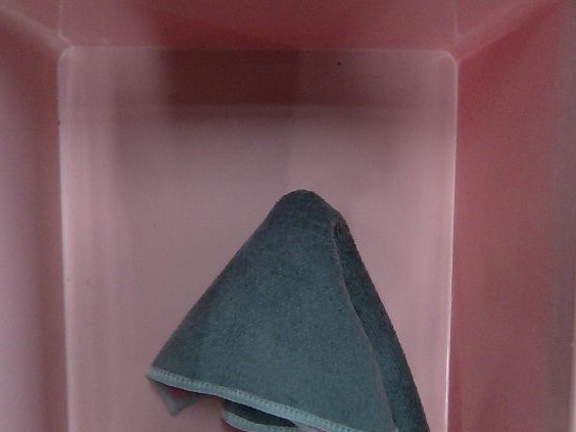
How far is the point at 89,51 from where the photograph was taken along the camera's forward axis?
0.25 metres

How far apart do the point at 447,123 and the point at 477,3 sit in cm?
7.2

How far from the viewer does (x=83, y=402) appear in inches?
10.56

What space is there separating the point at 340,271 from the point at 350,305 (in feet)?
0.06

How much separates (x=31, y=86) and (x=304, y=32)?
0.458 feet

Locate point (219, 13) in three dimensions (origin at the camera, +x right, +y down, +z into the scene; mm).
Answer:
(-32, -95, 220)

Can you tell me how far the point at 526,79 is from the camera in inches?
8.24

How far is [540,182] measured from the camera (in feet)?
0.66

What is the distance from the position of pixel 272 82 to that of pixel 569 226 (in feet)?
0.53

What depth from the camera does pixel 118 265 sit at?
0.26 meters

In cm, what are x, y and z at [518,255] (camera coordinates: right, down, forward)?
(10.4, 1.8, 21.6)

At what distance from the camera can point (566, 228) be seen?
0.18 meters

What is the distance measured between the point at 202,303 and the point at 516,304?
0.496 feet

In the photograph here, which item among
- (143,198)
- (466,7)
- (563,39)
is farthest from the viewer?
(143,198)

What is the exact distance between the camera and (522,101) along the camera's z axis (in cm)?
21.3

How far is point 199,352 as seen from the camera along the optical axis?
0.24m

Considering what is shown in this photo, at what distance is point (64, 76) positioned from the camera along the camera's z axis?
0.25 metres

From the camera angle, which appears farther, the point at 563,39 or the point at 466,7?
the point at 466,7

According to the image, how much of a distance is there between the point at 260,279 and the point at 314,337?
3.8 cm

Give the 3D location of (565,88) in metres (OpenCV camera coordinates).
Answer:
(0.107, -0.049, 0.185)

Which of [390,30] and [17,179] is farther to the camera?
[390,30]

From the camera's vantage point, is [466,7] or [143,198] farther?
[143,198]

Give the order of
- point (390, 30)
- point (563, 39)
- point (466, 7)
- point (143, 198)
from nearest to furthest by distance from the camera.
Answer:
point (563, 39), point (466, 7), point (390, 30), point (143, 198)
